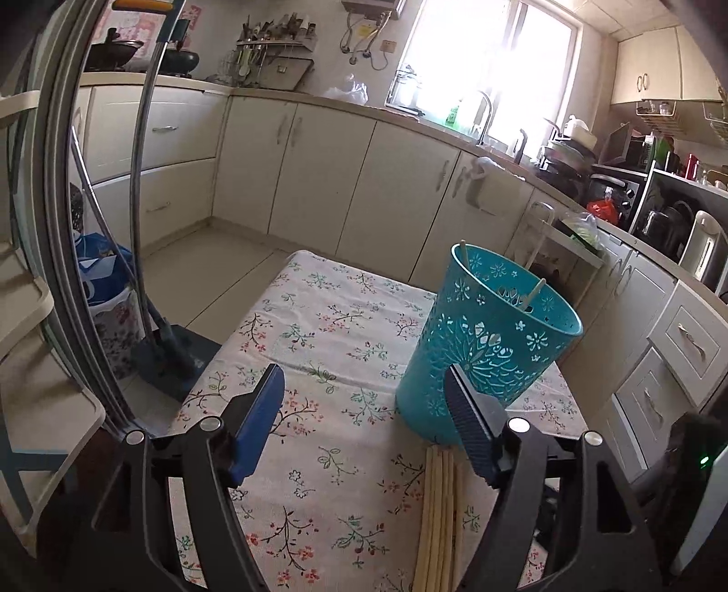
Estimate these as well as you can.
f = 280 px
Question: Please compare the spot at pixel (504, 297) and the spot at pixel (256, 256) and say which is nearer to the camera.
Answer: spot at pixel (504, 297)

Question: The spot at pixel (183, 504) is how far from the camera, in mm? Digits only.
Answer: 119

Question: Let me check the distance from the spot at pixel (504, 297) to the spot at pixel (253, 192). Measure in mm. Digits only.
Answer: 1321

